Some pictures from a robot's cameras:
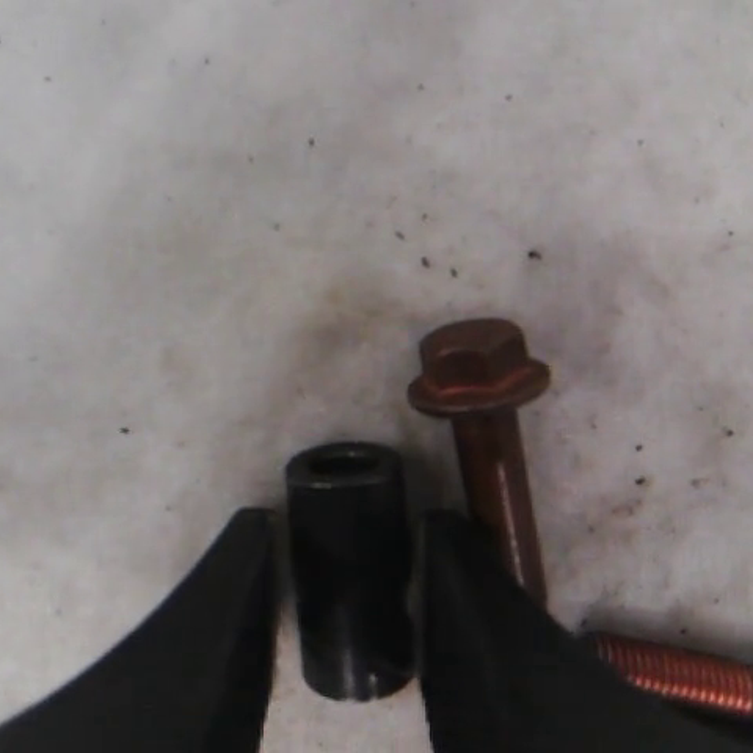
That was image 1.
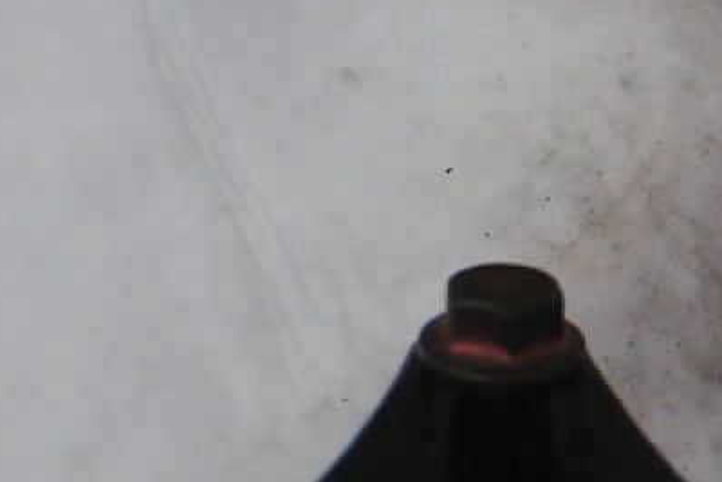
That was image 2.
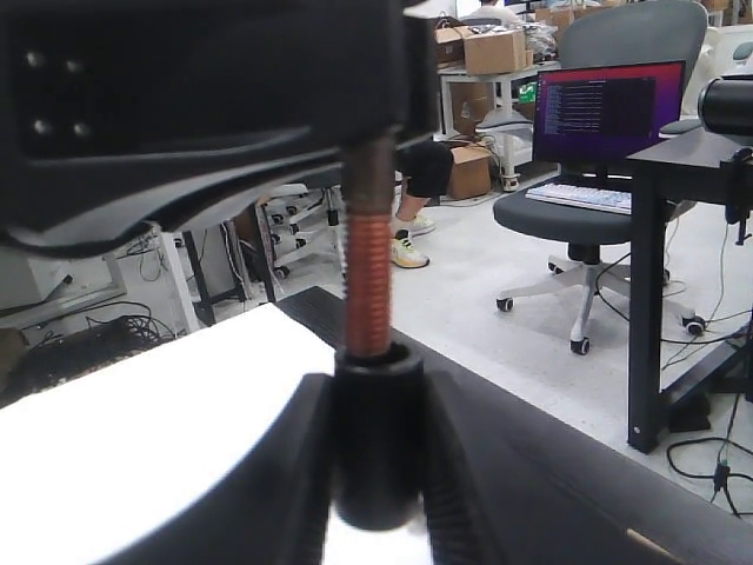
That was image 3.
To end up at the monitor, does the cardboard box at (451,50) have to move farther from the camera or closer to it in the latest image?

closer

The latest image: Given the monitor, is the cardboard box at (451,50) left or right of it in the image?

left

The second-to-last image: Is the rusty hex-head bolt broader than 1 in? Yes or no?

no

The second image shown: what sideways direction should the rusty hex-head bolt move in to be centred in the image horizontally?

left

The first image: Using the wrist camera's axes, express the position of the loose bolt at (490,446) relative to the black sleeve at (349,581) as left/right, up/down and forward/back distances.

right: 0.8 in, then up: 0.7 in, then forward: 0.1 in

